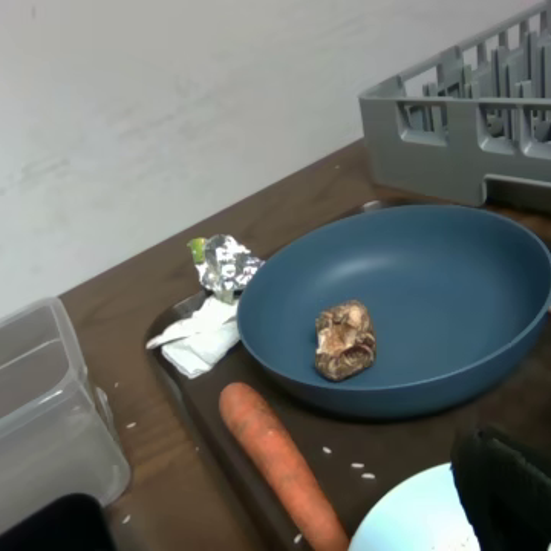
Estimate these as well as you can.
**Question:** In a depth map from this camera where larger values mean farther, would the foil have a smaller value than the carrot? Return JSON.
**Answer:** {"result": "no"}

**Question:** If two balls were rolled at equal speed straight from the camera, one to the foil and one to the carrot, which object would be hit first, the foil or the carrot? Return JSON.
**Answer:** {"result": "the carrot"}

**Question:** Which side of the photo is the bowl at [443, 267] on, left or right? Return JSON.
**Answer:** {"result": "right"}

